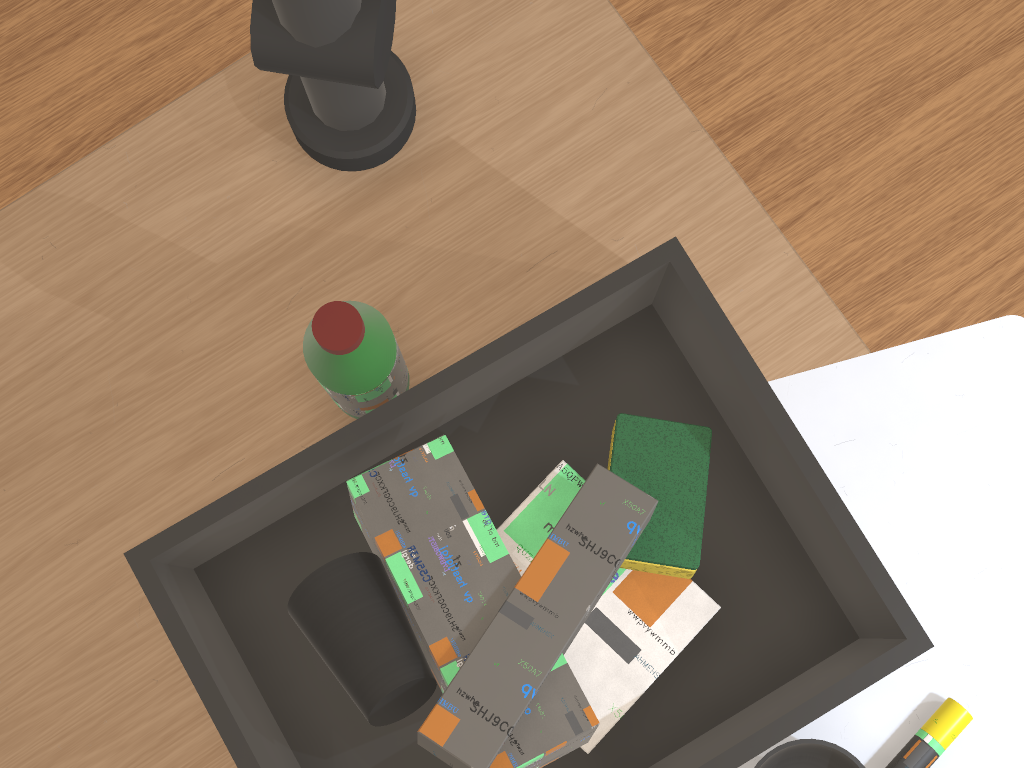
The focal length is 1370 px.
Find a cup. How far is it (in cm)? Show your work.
Position in the image: (364, 636)
Edges: (321, 567), (420, 706)
Size in the image = sqrt((420 - 321)^2 + (706 - 567)^2) = 171 px
Physical size: about 10.3 cm
Distance = focal length * physical size / size in the image = 1370 * 10.3 / 171 = 82.5 cm
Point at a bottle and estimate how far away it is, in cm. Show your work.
Position in the image: (355, 356)
Edges: (315, 376), (392, 332)
Size in the image = sqrt((392 - 315)^2 + (376 - 332)^2) = 89 px
Physical size: about 5.5 cm
Distance = focal length * physical size / size in the image = 1370 * 5.5 / 89 = 84.7 cm
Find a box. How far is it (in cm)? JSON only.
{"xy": [459, 586], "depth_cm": 82.9}
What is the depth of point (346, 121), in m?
0.97
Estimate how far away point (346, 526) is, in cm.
96.6
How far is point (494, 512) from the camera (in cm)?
96.8
